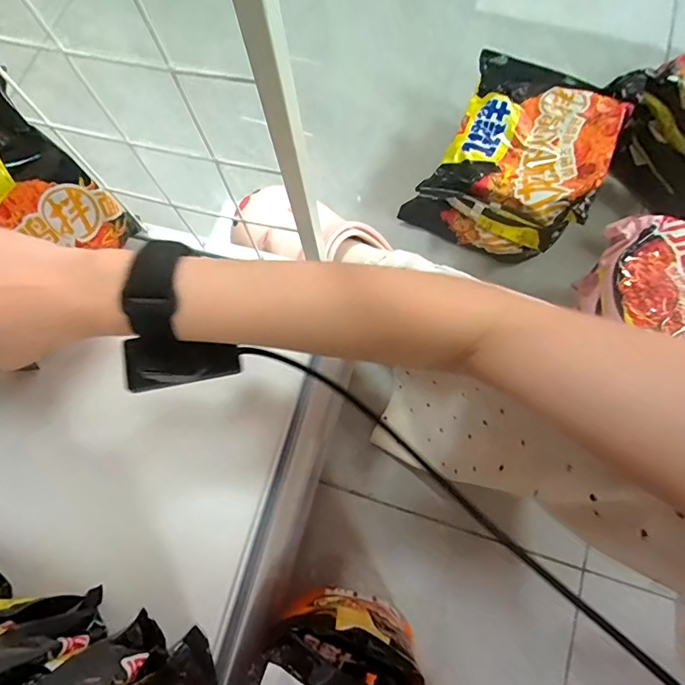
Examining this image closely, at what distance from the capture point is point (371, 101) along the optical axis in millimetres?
612

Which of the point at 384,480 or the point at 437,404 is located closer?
the point at 437,404

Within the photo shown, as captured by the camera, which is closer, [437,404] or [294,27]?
[437,404]

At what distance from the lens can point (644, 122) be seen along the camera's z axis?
492 mm

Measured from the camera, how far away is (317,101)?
2.026ft

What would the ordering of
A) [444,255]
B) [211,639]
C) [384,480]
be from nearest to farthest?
[211,639], [384,480], [444,255]

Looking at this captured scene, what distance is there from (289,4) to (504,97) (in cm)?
37.2

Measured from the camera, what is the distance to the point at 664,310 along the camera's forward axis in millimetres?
365

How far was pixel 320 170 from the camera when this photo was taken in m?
0.578

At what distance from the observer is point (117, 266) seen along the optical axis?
0.239 m

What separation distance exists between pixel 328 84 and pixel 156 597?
623mm

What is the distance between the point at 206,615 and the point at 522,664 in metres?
0.281

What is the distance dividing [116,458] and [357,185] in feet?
1.330

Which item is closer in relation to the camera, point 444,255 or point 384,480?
point 384,480

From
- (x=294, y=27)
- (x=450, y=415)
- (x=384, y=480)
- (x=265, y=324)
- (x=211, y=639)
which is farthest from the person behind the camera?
(x=294, y=27)

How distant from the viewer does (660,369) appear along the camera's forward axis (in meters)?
0.177

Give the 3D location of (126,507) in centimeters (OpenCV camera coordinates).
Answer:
(-15.9, 12.1, 33.6)

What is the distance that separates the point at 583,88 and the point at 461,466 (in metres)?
0.382

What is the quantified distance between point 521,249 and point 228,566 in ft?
1.320

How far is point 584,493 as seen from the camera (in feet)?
0.799

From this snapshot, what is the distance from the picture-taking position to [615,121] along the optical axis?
0.425 metres

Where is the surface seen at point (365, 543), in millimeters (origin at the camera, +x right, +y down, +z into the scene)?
(23, 196, 445)

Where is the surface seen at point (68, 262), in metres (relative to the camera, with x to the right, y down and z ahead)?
(-0.142, -0.042, 0.238)
